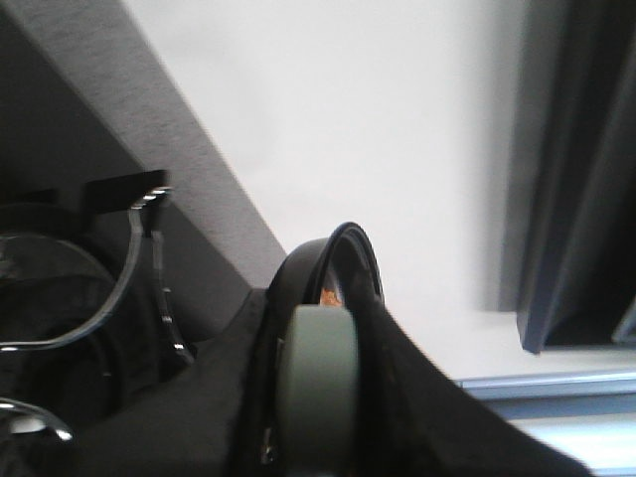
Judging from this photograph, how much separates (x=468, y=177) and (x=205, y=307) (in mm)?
296

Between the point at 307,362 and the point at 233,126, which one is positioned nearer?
the point at 307,362

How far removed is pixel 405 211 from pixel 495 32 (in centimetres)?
24.6

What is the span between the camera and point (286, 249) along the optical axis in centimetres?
66.1

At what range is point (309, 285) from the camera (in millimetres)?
144

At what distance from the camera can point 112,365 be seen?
0.818 feet

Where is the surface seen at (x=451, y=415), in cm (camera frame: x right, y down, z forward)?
(1.9, 2.8, 6.9)

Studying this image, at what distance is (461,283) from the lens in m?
0.723

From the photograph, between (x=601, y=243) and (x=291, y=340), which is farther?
(x=601, y=243)

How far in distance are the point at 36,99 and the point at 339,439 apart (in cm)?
25.8

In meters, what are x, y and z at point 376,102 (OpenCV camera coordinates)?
(0.050, -0.100, 0.429)

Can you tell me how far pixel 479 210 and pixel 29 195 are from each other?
45.5 cm

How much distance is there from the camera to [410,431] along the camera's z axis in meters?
0.067

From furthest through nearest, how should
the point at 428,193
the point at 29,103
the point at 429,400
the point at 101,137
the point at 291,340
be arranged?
the point at 428,193, the point at 101,137, the point at 29,103, the point at 291,340, the point at 429,400

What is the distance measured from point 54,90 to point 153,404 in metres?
0.266

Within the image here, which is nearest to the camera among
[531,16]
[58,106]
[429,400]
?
[429,400]

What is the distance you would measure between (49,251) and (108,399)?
81mm

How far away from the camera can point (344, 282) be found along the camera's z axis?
208 millimetres

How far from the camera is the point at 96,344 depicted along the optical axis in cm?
24.1

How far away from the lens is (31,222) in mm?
240

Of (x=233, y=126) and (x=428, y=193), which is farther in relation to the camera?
(x=428, y=193)

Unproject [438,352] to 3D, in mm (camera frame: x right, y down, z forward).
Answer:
(240, 271, 978)

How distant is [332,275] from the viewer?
0.205m
